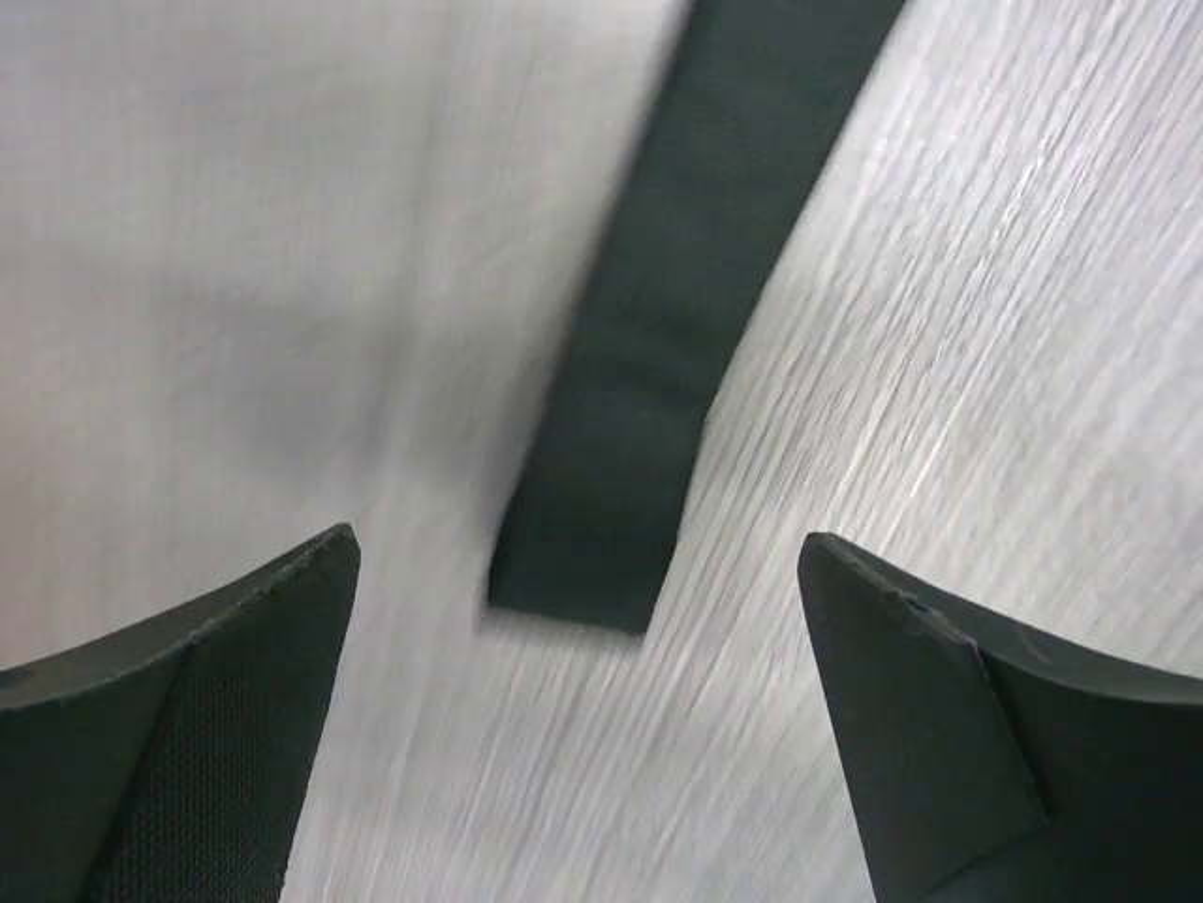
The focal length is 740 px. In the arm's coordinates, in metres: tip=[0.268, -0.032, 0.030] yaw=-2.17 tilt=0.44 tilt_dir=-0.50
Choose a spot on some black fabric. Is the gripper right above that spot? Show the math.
Black fabric: pixel (765, 74)
Where the gripper would land: (592, 494)
Offset right in the image ≈ 0.032 m
Offset up in the image ≈ 0.086 m
Image right, in the arm's axes = (cos(yaw), sin(yaw)) = (cos(-2.17), sin(-2.17)) = (-0.564, -0.826)
Image up, in the arm's axes = (-sin(yaw), cos(yaw)) = (0.826, -0.564)
Move = offset right × image right + offset up × image up = 0.032 × (-0.564, -0.826) + 0.086 × (0.826, -0.564) = (0.053, -0.075) m
Goal = tip + move = (0.268, -0.032) + (0.053, -0.075) = (0.321, -0.107) m
Distance to move = √(0.053² + (-0.075)²) = 0.092 m
Lined up (within 0.02 m)? 0.092 ≥ 0.02, so no
